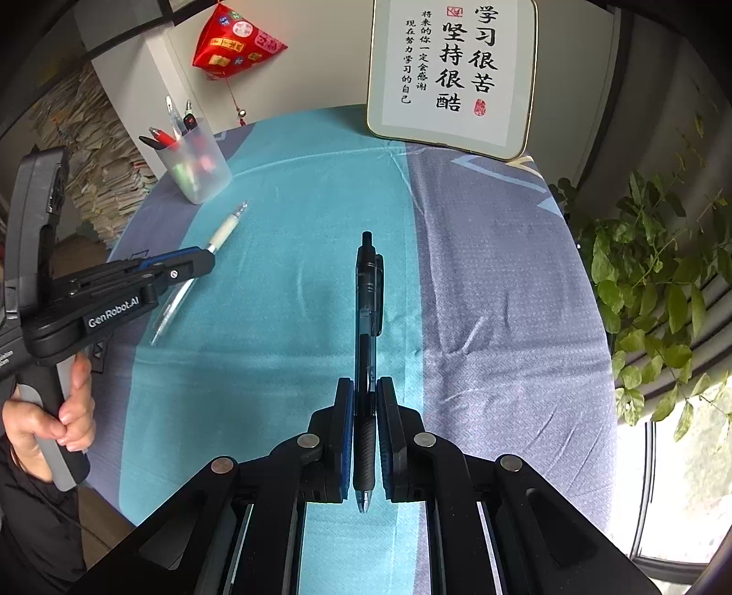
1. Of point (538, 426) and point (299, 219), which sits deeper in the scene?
point (299, 219)
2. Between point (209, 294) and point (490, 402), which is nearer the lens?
point (490, 402)
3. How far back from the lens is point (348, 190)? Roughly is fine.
26 cm
